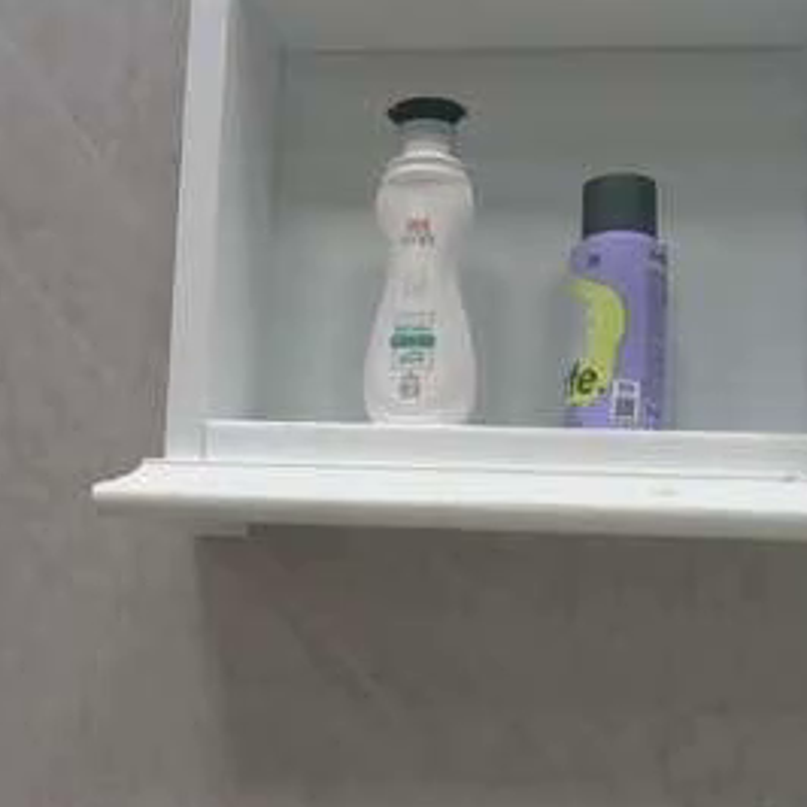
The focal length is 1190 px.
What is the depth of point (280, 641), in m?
0.59
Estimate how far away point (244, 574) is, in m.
0.59
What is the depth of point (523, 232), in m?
0.58
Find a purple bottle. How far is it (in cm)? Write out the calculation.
Location: (617, 383)
Edge pixels: (574, 300), (665, 300)
Size in the image = 665 − 574 = 91 px
Actual size ≈ 4.0 cm
Depth = focal length × actual size ÷ size in the image = 1190 × 4.0 ÷ 91 = 52.3 cm
